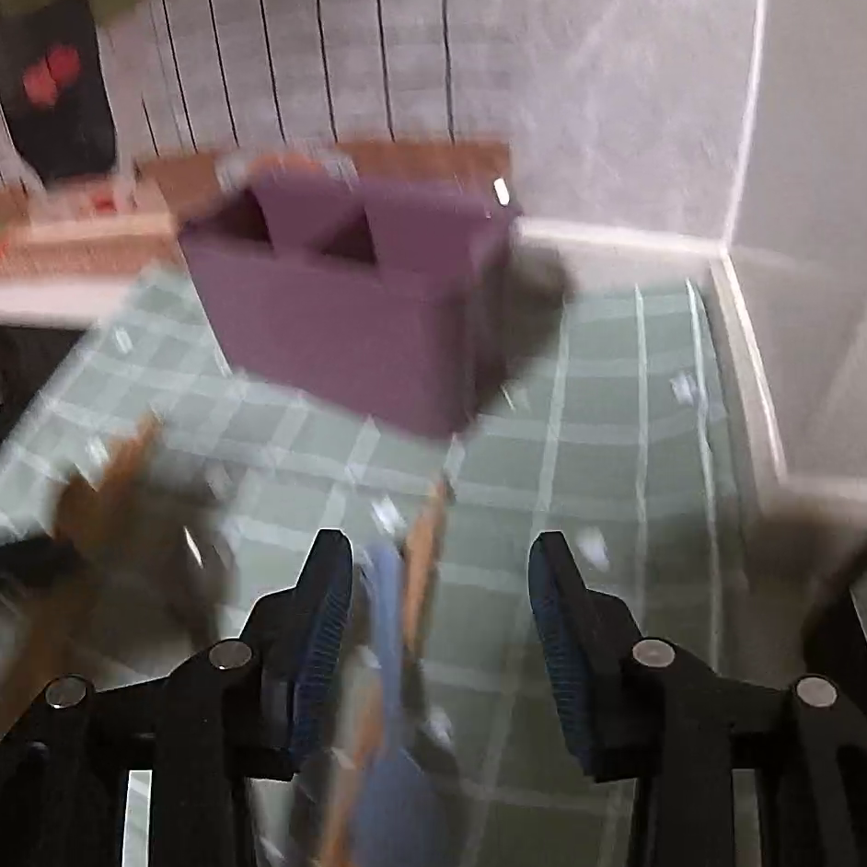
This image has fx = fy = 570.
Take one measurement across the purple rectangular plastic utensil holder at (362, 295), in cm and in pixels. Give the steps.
Real span ≈ 12.6 cm
Opposite edges: (330, 400), (354, 183)
Span in the image = √((354 − 330)² + (400 − 183)²) = 218 px
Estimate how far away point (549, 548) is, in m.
0.110
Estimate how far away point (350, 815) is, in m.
0.169
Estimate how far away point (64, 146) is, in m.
0.391
